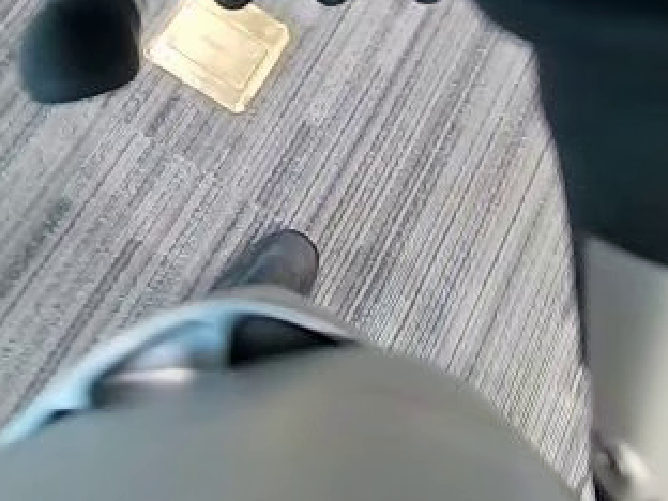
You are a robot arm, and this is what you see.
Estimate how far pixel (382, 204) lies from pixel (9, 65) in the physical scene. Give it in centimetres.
35.9 centimetres

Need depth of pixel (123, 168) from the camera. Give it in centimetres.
57.9 centimetres

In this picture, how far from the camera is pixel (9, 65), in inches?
22.7 inches

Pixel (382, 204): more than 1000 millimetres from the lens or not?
no

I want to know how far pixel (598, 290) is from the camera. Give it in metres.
0.115 metres

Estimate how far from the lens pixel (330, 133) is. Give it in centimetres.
63.1 centimetres

